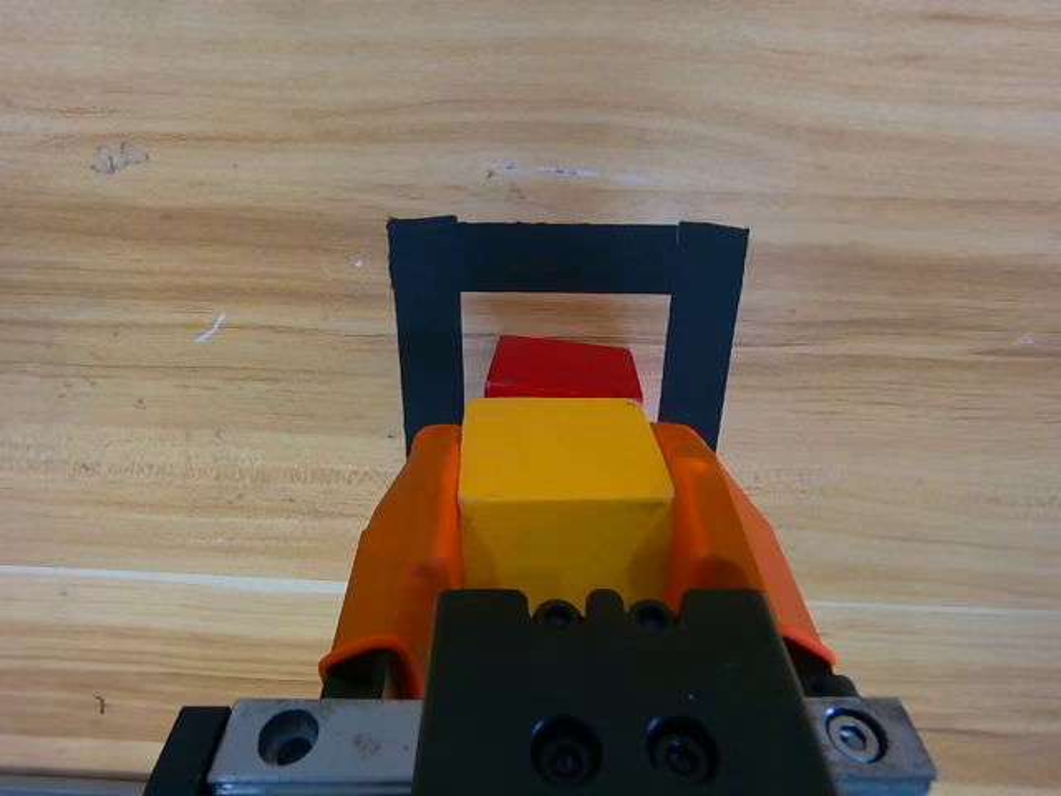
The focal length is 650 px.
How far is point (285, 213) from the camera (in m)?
0.187
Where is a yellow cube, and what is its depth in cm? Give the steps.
Position in the image: (566, 490)
Opposite edges: (460, 504), (672, 504)
Apparent span = 672 - 460 = 212 px
Actual span ~ 3.8 cm
Depth = focal length * actual span / apparent span = 650 * 3.8 / 212 = 11.7 cm
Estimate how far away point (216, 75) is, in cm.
17.3
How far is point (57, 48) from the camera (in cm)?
17.2
